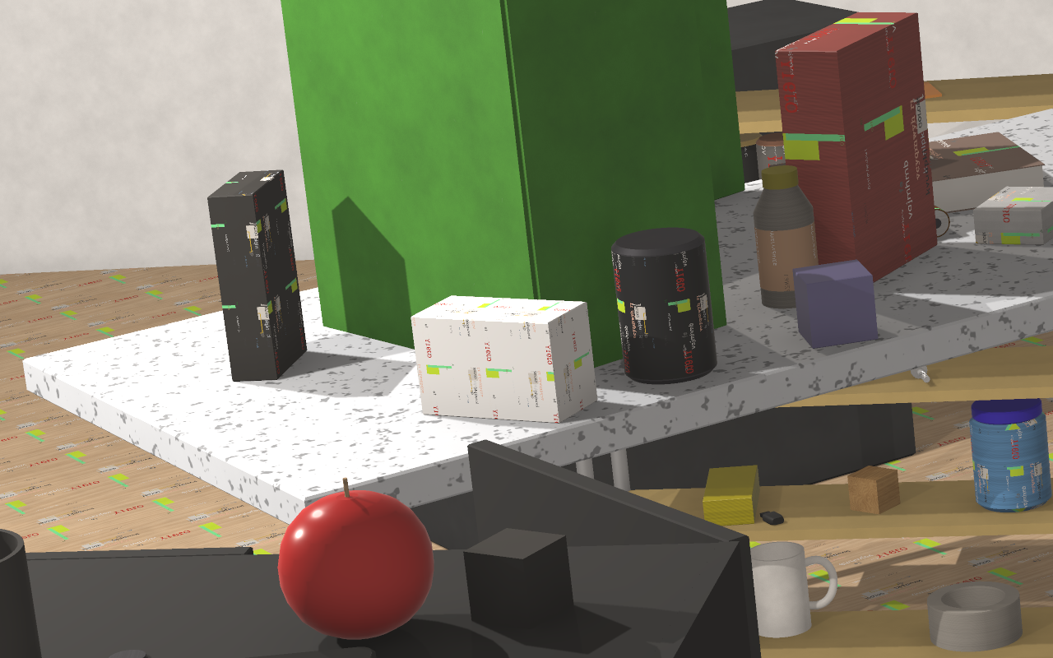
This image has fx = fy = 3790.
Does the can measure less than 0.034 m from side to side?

no

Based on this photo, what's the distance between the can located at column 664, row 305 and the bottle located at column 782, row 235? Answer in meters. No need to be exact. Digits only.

0.2

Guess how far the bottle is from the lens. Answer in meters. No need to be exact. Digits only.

3.1

